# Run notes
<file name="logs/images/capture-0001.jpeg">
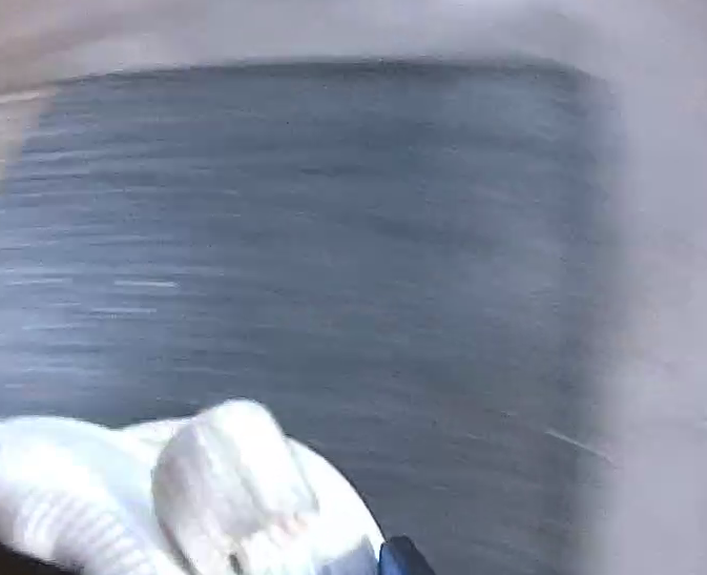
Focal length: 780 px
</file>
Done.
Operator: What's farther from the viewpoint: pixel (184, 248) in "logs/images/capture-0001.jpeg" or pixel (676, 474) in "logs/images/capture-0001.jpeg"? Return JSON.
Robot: {"estimate": "pixel (184, 248) in \"logs/images/capture-0001.jpeg\""}
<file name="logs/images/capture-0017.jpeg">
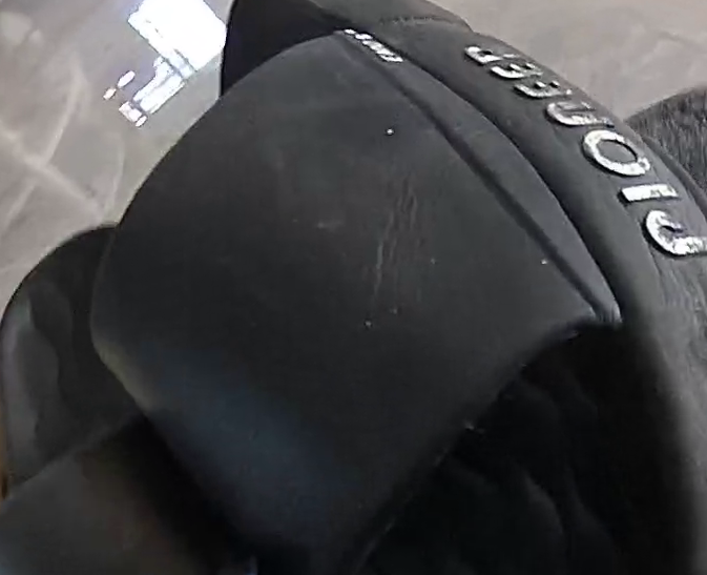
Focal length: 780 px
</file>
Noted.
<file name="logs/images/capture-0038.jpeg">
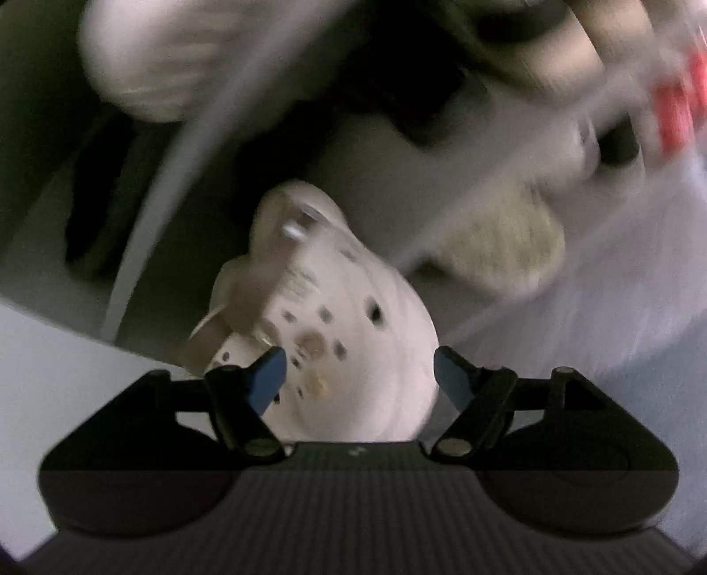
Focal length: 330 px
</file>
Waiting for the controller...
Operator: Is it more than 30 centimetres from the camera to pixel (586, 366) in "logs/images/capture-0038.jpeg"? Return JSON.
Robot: {"estimate": true}
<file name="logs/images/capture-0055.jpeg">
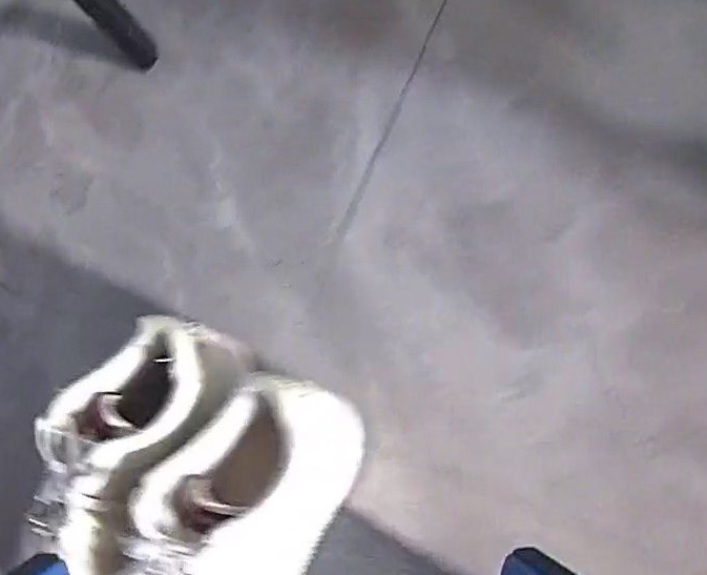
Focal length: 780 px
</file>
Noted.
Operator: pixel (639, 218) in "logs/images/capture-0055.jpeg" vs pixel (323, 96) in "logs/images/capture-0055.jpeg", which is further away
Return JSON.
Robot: {"estimate": "pixel (323, 96) in \"logs/images/capture-0055.jpeg\""}
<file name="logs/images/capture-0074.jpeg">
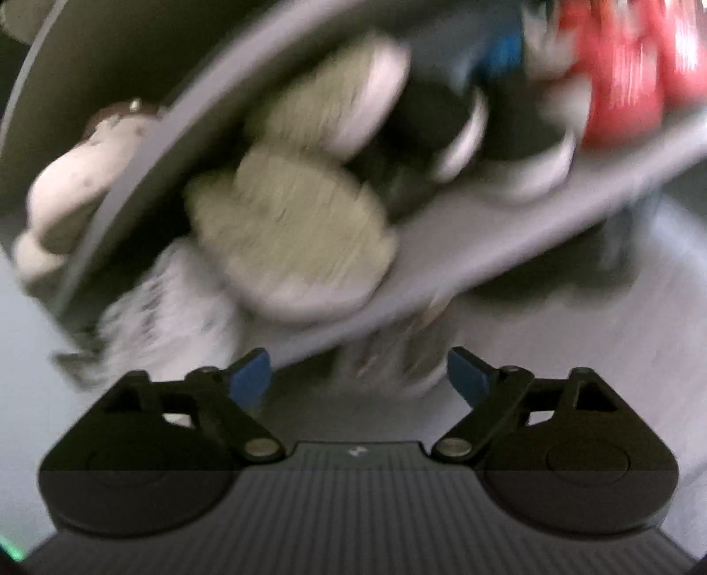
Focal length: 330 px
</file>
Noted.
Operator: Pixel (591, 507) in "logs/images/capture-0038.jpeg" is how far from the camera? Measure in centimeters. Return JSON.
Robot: {"estimate_cm": 4}
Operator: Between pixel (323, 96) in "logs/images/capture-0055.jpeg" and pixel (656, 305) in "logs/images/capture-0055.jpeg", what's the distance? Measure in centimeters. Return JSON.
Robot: {"estimate_cm": 32}
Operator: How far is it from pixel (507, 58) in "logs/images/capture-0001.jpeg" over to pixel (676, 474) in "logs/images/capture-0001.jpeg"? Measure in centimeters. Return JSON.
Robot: {"estimate_cm": 15}
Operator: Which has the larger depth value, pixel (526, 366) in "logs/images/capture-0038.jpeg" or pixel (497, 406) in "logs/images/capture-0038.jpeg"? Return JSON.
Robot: {"estimate": "pixel (526, 366) in \"logs/images/capture-0038.jpeg\""}
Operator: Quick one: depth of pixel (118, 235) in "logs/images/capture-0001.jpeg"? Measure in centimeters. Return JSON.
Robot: {"estimate_cm": 29}
